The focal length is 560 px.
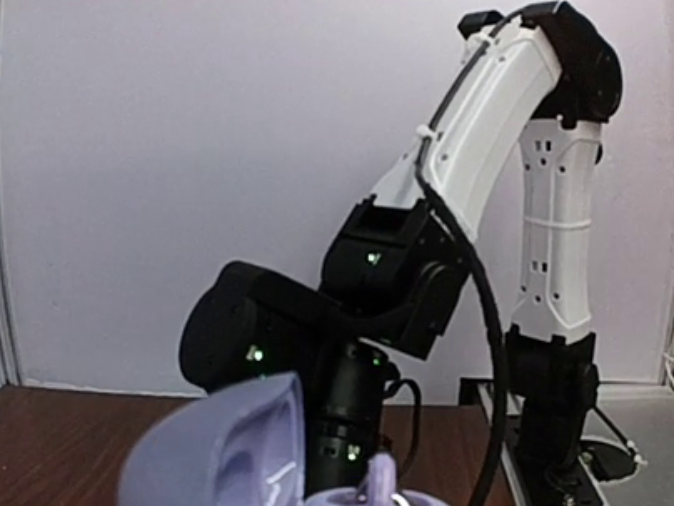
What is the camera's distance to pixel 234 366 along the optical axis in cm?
25.8

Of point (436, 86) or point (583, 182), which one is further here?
point (436, 86)

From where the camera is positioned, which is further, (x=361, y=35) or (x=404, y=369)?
(x=404, y=369)

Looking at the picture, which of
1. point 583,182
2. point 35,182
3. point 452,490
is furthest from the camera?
point 35,182

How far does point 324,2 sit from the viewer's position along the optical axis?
0.682 metres

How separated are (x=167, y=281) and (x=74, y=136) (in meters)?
0.255

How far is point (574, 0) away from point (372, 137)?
328 mm

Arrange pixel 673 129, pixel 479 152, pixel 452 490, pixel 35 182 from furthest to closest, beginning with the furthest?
pixel 35 182 > pixel 673 129 > pixel 452 490 > pixel 479 152

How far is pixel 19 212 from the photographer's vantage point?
0.771m

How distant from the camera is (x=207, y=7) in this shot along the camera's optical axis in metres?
0.697

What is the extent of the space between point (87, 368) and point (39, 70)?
0.456 metres

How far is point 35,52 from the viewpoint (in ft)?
2.397

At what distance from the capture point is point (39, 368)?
0.808 m

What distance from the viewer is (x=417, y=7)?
671mm

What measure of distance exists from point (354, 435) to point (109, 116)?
24.47 inches

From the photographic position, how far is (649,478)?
18.66 inches

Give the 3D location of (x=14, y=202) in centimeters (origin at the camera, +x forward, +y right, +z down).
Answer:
(76.9, -49.5, -8.9)

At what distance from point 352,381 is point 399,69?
490mm

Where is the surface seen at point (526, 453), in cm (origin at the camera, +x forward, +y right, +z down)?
(51.3, 19.0, 19.8)

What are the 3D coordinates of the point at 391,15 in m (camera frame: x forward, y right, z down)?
(0.676, 0.066, -0.304)

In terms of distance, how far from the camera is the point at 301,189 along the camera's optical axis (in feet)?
2.363

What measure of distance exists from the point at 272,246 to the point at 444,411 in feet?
1.008

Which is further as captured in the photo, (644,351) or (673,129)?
(644,351)
